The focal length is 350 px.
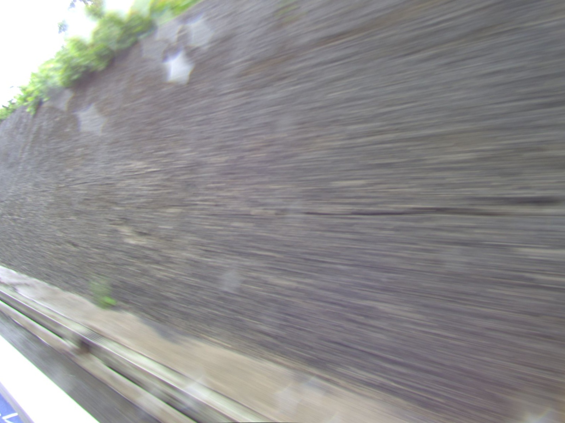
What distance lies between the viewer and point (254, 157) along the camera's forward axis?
3.92 meters

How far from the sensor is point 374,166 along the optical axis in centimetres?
300

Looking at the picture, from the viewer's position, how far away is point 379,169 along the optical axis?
2.93m

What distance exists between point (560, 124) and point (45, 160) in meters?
10.5

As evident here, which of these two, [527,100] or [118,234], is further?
[118,234]

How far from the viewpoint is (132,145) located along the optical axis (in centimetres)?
587

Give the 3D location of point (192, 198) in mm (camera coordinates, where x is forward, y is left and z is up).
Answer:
(4403, 1139, 156)

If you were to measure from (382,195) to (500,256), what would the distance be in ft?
2.95

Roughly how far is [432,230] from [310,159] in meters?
1.28

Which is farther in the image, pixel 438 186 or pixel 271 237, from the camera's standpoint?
pixel 271 237

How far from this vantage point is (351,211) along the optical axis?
9.86 feet

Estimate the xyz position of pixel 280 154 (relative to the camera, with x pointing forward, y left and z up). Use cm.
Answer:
(366, 3, 58)

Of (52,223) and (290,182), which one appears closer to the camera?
(290,182)

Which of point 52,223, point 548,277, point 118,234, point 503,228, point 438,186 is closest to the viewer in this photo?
point 548,277

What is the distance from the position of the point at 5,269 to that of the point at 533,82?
36.2 feet

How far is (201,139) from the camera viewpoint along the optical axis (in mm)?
4574

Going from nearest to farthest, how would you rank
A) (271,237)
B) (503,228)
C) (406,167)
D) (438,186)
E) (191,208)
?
(503,228), (438,186), (406,167), (271,237), (191,208)

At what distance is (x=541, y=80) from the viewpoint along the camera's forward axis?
7.81 feet

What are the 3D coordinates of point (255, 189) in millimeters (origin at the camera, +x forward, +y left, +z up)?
(3803, 300, 230)

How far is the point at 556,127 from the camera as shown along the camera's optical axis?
2.30 meters

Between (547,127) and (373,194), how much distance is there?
1.17 metres

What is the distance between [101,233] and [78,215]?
50.8 inches

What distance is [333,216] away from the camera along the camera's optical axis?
10.1 ft
